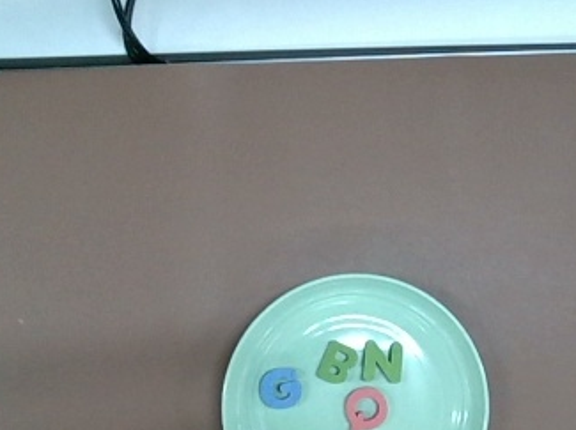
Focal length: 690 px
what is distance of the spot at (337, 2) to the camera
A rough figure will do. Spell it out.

fifty-seven centimetres

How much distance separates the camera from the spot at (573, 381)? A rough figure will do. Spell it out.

fifty-one centimetres

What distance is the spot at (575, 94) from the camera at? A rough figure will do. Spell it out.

fifty-five centimetres

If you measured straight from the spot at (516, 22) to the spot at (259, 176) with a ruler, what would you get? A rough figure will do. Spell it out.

twenty-four centimetres

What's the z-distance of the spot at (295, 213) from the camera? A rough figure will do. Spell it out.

fifty-four centimetres

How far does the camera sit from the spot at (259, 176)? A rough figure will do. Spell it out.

fifty-five centimetres

